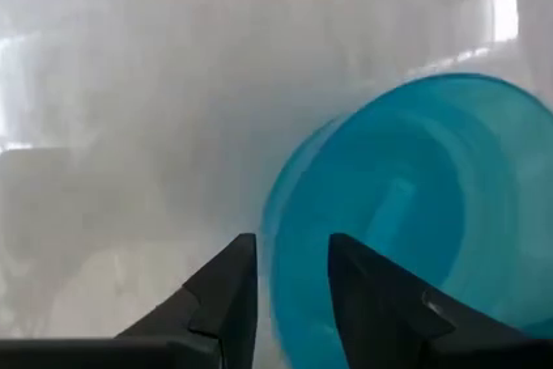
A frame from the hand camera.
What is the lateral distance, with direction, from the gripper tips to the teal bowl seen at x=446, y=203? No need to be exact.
6 cm to the right
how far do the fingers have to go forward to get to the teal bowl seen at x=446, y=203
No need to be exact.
4 cm
